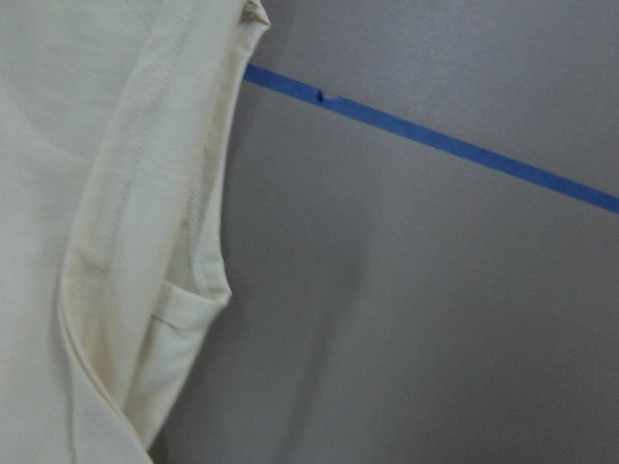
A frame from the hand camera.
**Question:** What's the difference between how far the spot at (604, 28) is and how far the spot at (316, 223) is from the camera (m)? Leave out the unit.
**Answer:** 0.046

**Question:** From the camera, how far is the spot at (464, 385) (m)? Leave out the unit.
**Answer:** 0.255

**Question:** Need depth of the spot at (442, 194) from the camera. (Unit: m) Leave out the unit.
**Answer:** 0.263

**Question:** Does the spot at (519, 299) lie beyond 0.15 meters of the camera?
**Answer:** Yes

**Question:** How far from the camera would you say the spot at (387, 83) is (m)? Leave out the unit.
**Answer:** 0.261

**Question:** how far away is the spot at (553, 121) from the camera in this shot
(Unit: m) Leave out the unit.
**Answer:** 0.280

